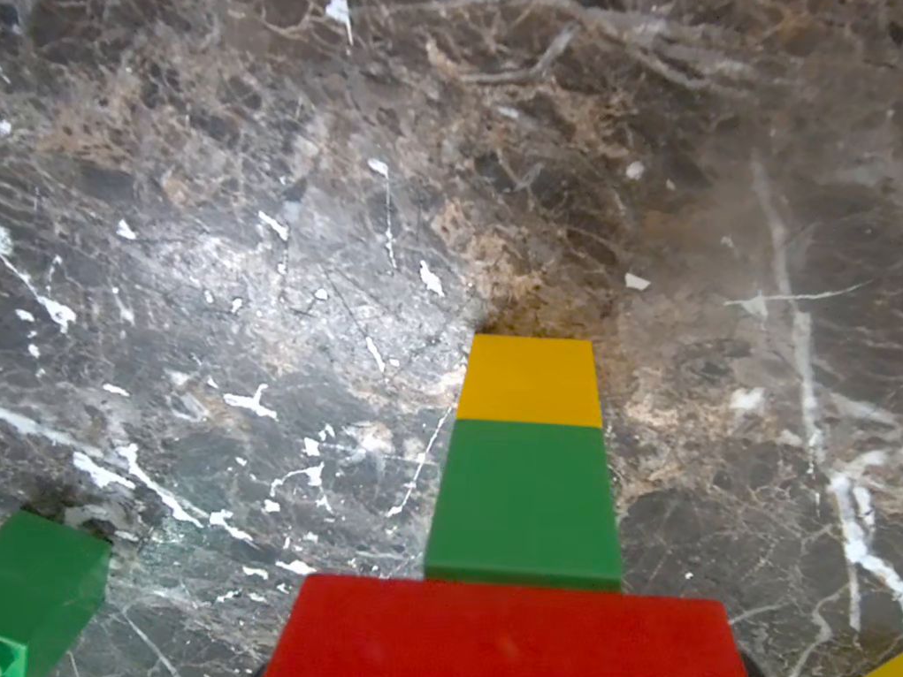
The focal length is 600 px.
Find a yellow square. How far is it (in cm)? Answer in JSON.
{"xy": [528, 377], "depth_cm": 14.2}
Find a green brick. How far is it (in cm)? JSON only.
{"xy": [3, 616], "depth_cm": 17.4}
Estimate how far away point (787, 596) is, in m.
0.196
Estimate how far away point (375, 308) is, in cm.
16.0
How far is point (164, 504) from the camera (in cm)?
19.5
